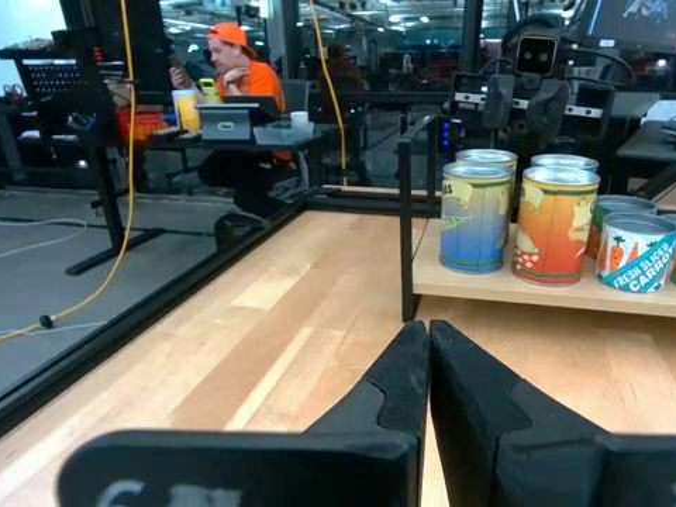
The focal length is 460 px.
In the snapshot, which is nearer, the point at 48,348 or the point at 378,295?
the point at 378,295

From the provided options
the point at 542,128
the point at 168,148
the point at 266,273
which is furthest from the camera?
the point at 168,148

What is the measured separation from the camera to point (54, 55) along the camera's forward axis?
2.153 meters

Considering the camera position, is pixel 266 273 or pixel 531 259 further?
pixel 266 273

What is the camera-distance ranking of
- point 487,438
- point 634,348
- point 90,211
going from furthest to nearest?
point 90,211
point 634,348
point 487,438

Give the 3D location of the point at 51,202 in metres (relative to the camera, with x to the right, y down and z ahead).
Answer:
(-2.405, -0.433, 4.074)

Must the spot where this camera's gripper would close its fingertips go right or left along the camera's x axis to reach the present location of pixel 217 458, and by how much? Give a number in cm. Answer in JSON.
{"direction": "left", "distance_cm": 3.0}

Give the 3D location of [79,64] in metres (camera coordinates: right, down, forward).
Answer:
(-1.142, -0.843, 2.139)

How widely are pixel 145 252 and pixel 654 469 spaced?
10.286ft

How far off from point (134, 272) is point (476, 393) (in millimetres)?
2837

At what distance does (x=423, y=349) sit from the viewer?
86 mm

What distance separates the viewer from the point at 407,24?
10.730 feet

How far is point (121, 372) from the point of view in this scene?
0.403 m

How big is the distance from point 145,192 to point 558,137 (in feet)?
12.996

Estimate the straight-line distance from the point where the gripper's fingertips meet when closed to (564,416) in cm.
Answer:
4.9

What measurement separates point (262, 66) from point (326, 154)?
0.614m

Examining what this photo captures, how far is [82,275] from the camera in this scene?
8.690 ft

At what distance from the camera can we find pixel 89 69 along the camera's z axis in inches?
84.33

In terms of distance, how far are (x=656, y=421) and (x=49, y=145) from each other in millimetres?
2845

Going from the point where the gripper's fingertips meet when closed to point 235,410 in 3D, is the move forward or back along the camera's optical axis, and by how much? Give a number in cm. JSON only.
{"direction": "forward", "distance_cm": 24.3}

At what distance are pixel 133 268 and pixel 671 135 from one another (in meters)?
2.631

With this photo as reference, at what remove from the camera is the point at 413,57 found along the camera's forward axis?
3.330 metres

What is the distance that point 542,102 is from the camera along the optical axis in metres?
0.476

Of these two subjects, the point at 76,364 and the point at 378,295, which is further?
the point at 378,295

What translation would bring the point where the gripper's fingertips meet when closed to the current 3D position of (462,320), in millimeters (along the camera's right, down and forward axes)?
(107, 48, 346)

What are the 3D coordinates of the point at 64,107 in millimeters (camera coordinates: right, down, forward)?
(-1279, -685, 2266)

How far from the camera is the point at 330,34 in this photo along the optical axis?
333.4cm
